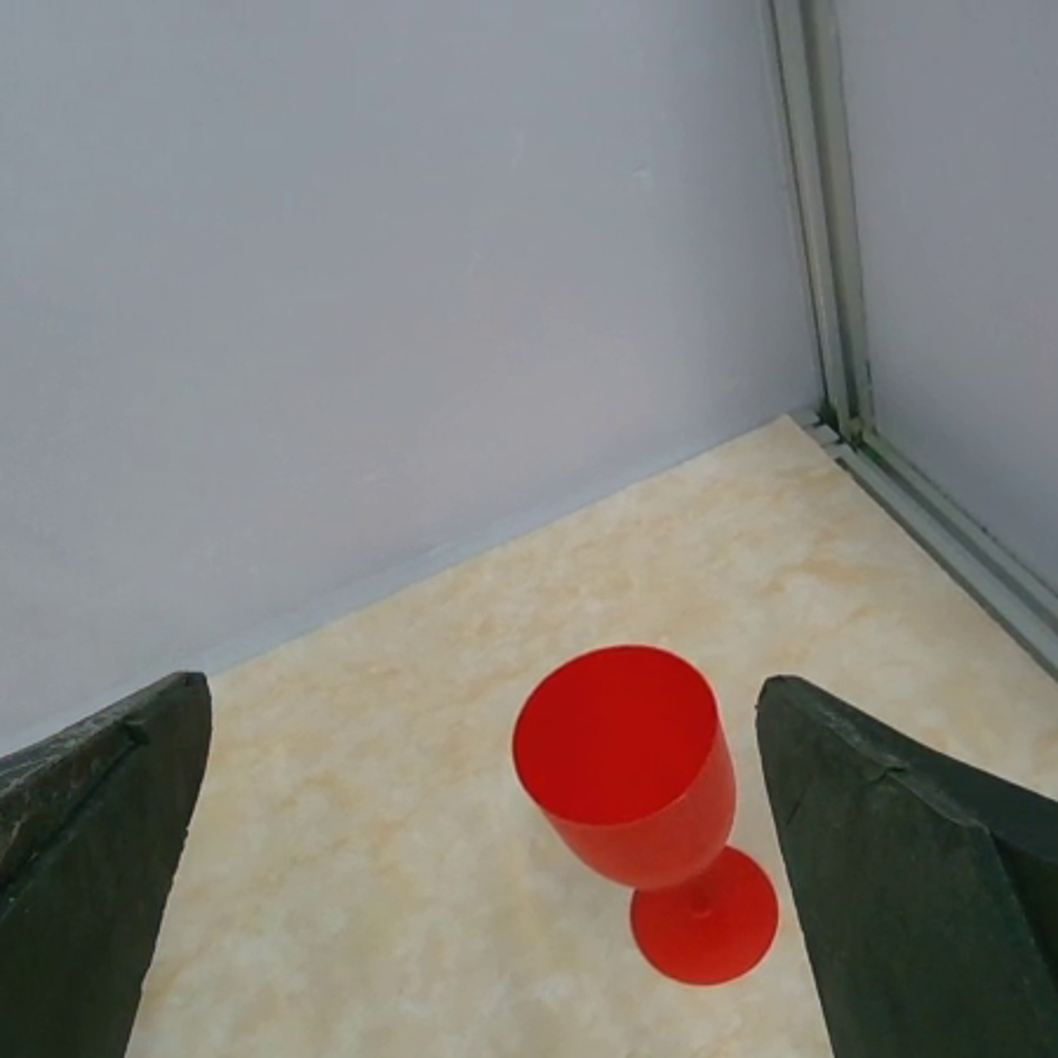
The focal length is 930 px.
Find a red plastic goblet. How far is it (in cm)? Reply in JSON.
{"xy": [619, 751], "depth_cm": 40.1}
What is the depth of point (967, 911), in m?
0.09
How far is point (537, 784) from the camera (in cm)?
36.5
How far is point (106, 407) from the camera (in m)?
0.61
